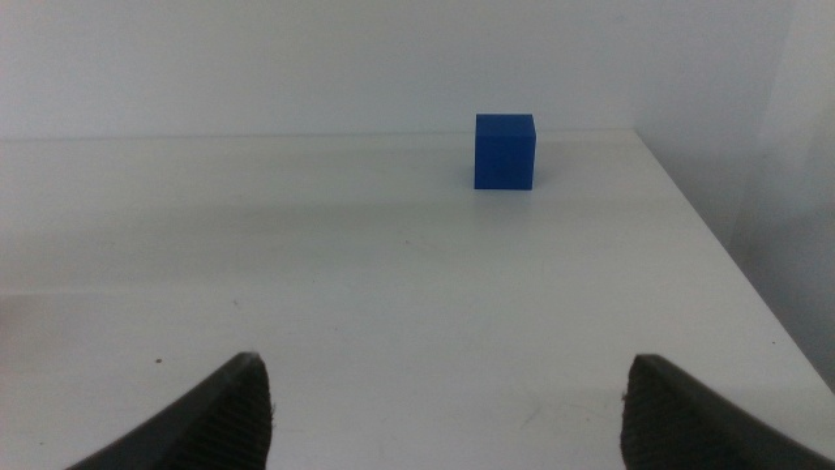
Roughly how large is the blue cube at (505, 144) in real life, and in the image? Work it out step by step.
Real size: about 6.7 cm
Edges: (504, 188), (506, 115)
Size in the image = sqrt((506 - 504)^2 + (188 - 115)^2) = 73 px
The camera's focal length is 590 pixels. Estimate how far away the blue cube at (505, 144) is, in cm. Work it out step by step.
Depth = focal length * real size / size in the image = 590 * 6.7 / 73 = 54.2 cm
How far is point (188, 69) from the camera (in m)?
0.618
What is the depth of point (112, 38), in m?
0.605
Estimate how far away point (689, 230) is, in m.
0.448
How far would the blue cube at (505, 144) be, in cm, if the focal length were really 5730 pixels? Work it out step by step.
Depth = focal length * real size / size in the image = 5730 * 6.7 / 73 = 525.9 cm
